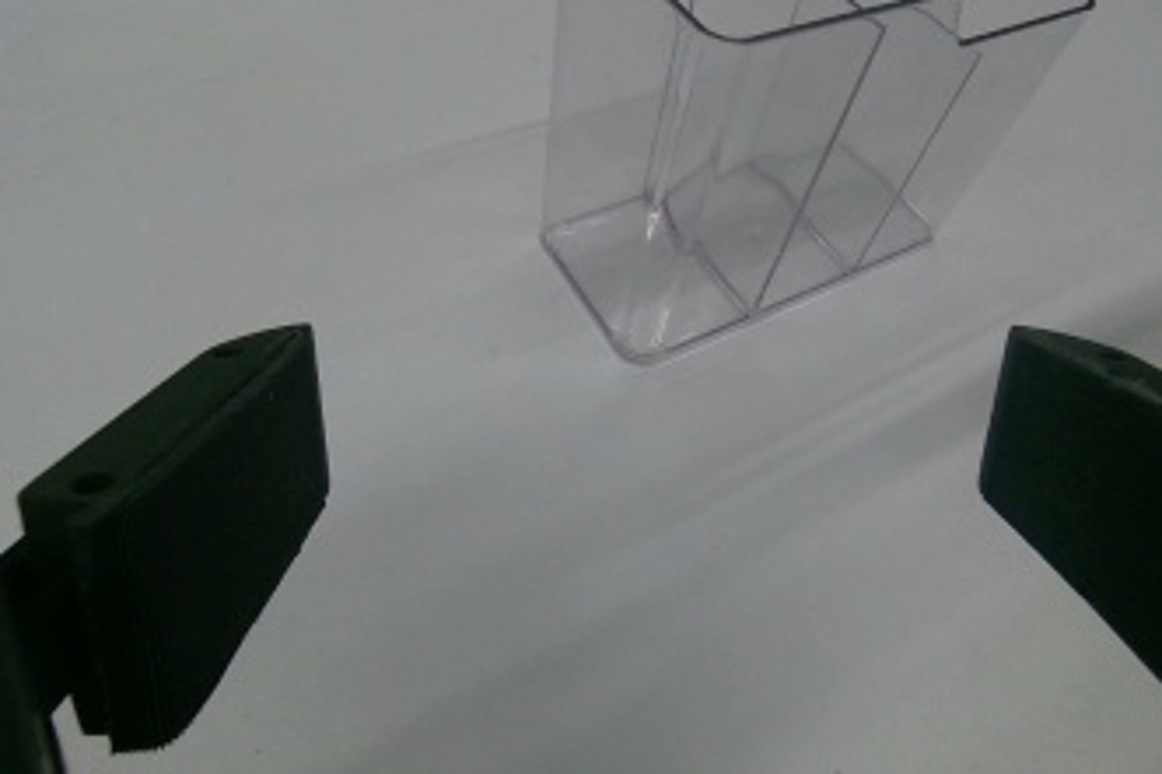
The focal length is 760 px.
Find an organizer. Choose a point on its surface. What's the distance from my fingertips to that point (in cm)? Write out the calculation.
Where the fingertips would meet: pixel (674, 397), depth: about 11.2 cm
Organizer: pixel (799, 71), depth: about 14.7 cm
Ahead = object depth - fingertip depth = 14.7 - 11.2 = 3.5 cm
Right of the fingertips: about 2.8 cm
Down from the fingertips: about -6.1 cm
Total distance = sqrt(ahead^2 + right^2 + down^2) = sqrt(3.5^2 + 2.8^2 + (-6.1)^2) = 7.6 cm
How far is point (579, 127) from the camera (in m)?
0.191
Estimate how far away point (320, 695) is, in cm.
15.5
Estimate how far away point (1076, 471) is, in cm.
8.4
